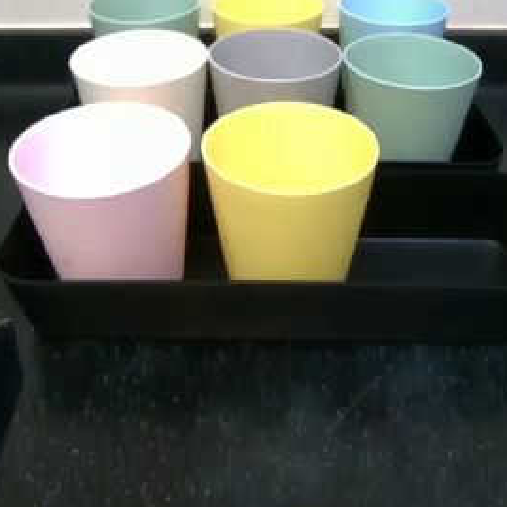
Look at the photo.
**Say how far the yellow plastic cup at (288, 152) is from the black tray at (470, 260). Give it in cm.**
roughly 11.6 cm

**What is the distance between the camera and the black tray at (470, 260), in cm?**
I'd say 32.3 cm.

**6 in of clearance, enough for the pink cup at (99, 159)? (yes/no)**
yes

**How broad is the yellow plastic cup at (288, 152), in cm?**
Maybe 6.3 cm.

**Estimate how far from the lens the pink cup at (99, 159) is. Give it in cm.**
28.1 cm or so.

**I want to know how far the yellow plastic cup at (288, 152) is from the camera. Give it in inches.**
It's about 11.4 in away.

